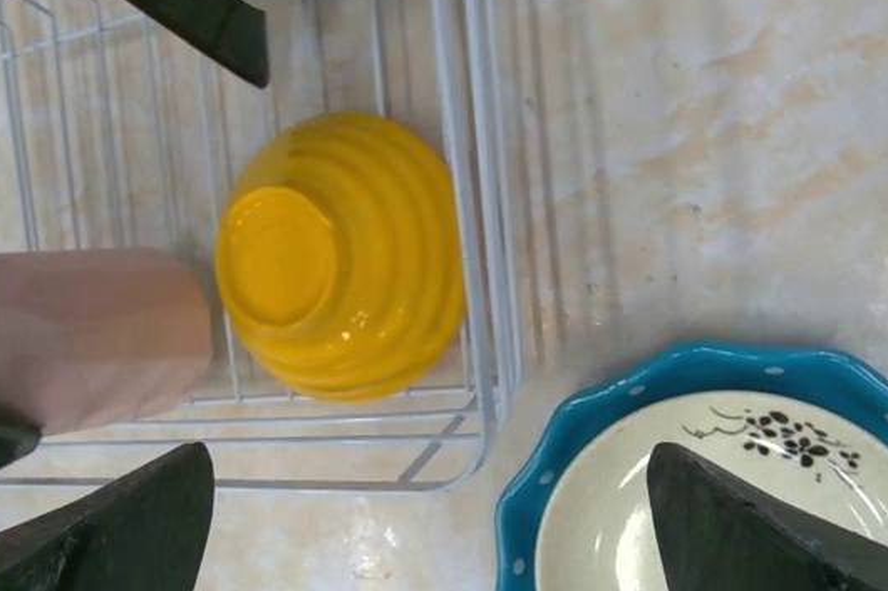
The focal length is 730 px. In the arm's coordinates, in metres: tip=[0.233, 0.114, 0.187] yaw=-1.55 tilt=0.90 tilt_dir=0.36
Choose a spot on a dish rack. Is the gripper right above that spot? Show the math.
Dish rack: pixel (86, 134)
Going straight down, the gripper lands at: (580, 396)
Offset right in the picture: about -0.280 m
Offset up in the picture: about 0.134 m
Picture right, in the arm's axes = (cos(yaw), sin(yaw)) = (cos(-1.55), sin(-1.55)) = (0.021, -1.000)
Picture up, in the arm's axes = (-sin(yaw), cos(yaw)) = (1.000, 0.021)
Move = offset right * picture right + offset up * picture up = -0.280 * (0.021, -1.000) + 0.134 * (1.000, 0.021) = (0.128, 0.283) m
Target = tip + move = (0.233, 0.114) + (0.128, 0.283) = (0.361, 0.397) m
Length of the move = sqrt(0.128^2 + 0.283^2) = 0.311 m
Lined up (within 0.02 m)? 0.311 >= 0.02, so no
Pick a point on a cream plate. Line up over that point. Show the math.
Cream plate: pixel (781, 442)
Going straight down, the gripper lands at: (580, 396)
Offset right in the picture: about 0.075 m
Offset up in the picture: about -0.015 m
Picture right, in the arm's axes = (cos(yaw), sin(yaw)) = (cos(-1.55), sin(-1.55)) = (0.021, -1.000)
Picture up, in the arm's axes = (-sin(yaw), cos(yaw)) = (1.000, 0.021)
Move = offset right * picture right + offset up * picture up = 0.075 * (0.021, -1.000) + (-0.015) * (1.000, 0.021) = (-0.013, -0.075) m
Target = tip + move = (0.233, 0.114) + (-0.013, -0.075) = (0.220, 0.039) m
Length of the move = sqrt((-0.013)^2 + (-0.075)^2) = 0.076 m
Lined up before moving (within 0.02 m)? 0.076 >= 0.02, so no
